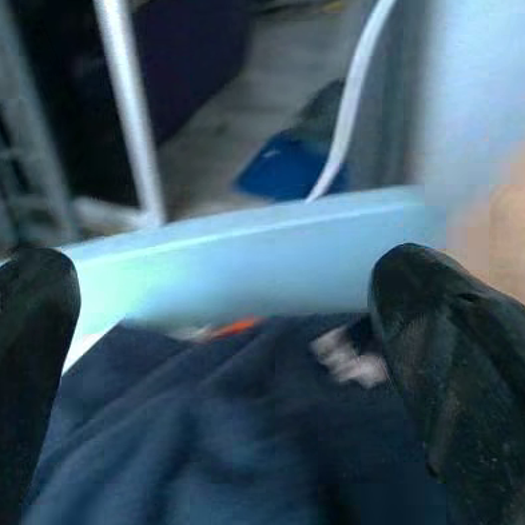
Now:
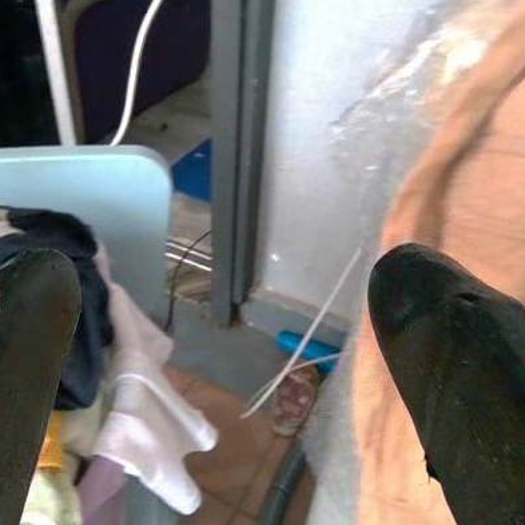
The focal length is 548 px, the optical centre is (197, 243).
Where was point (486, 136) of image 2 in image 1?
out of view
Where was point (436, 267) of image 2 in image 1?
on the gripper
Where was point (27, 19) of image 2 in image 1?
[87, 32]
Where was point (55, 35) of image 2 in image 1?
[124, 46]
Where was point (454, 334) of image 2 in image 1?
on the gripper
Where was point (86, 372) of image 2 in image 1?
out of view
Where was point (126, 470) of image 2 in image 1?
out of view
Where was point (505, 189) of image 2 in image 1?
out of view
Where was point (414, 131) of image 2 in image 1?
out of view
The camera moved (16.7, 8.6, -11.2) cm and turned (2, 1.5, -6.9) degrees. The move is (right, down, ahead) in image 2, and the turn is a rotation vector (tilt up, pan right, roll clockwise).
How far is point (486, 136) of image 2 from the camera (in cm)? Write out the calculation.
Match in image 1: out of view, so can't triangulate
Depth ~ 21.8 cm
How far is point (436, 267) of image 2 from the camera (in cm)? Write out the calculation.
Match in image 1: it moves with the camera, so can't triangulate
Depth ~ 8.8 cm
